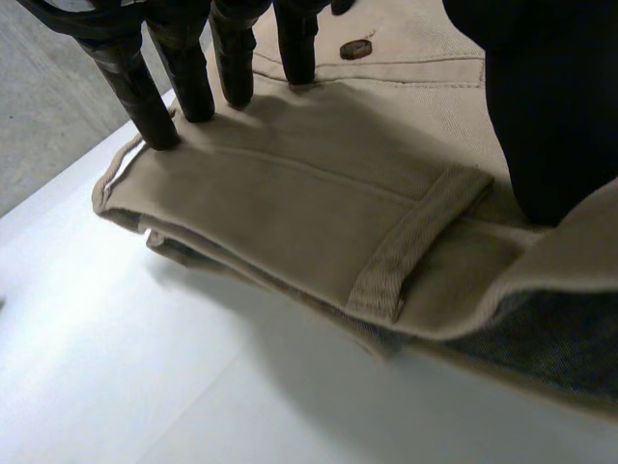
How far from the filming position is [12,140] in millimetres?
505

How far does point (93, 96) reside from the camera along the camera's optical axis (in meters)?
0.55

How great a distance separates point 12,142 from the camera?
0.51 meters

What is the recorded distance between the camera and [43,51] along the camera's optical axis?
50.0 centimetres

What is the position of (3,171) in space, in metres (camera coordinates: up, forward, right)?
(0.086, 0.508, -0.415)

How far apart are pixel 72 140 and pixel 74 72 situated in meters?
0.09

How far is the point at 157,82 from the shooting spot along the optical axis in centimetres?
58.7

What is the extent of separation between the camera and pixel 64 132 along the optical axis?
0.54 metres

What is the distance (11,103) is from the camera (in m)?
0.49

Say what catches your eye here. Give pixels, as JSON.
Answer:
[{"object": "beige cloth", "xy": [291, 203]}, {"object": "dark button", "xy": [356, 49]}]

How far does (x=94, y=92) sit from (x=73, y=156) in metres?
0.10

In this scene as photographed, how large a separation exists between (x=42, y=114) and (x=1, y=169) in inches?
3.62

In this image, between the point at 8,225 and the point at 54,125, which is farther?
the point at 54,125

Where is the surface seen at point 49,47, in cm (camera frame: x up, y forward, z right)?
(25.0, 50.2, -34.8)

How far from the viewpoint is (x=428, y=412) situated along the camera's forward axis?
13.5 cm

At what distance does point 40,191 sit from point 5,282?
0.876ft

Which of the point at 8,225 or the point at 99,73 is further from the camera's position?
the point at 99,73
